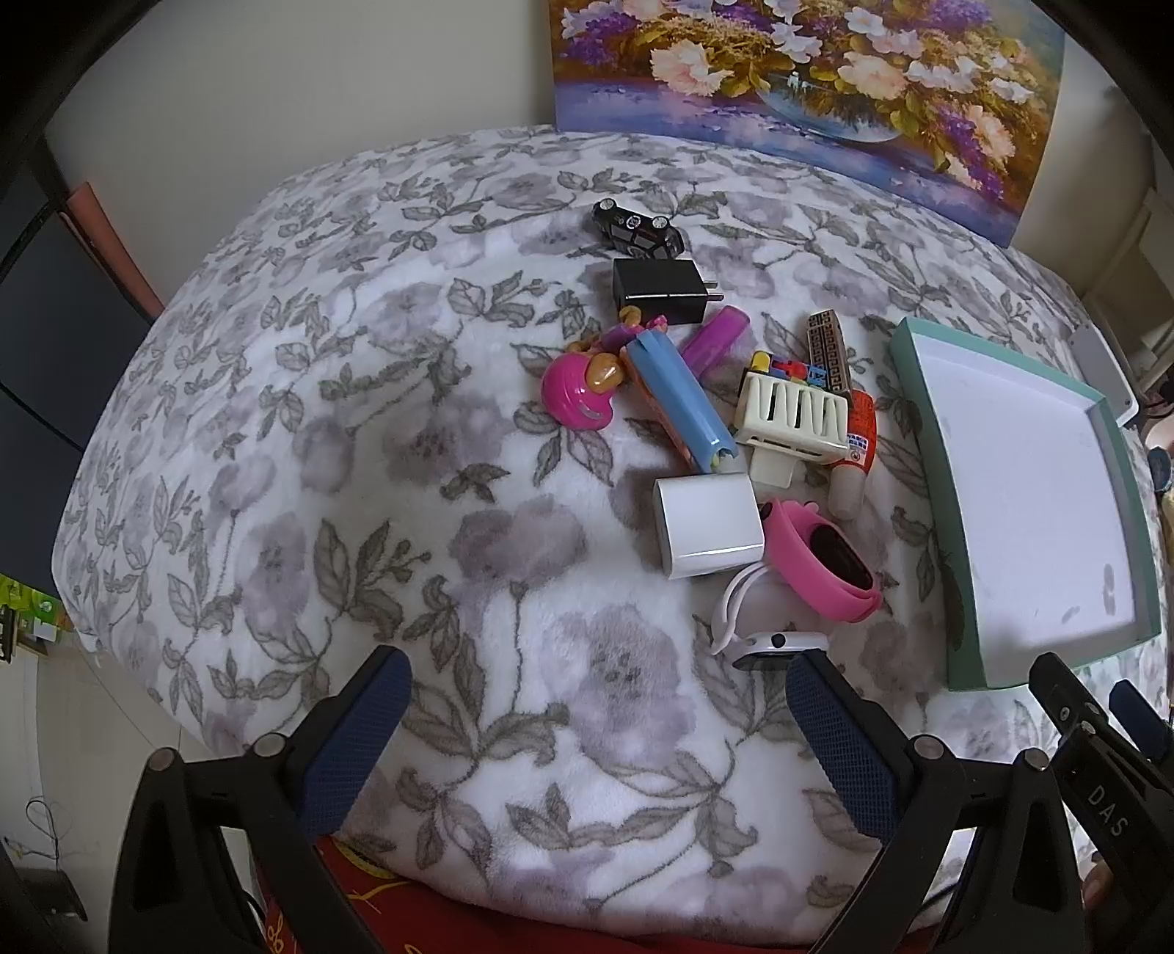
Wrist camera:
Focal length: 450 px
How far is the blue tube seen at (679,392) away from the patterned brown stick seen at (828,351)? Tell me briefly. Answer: 11.2 cm
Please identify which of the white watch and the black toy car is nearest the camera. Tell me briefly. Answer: That's the white watch.
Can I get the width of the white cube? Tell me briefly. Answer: It's about 4.5 cm across.
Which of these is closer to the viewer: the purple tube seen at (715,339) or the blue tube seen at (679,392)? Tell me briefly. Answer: Going with the blue tube.
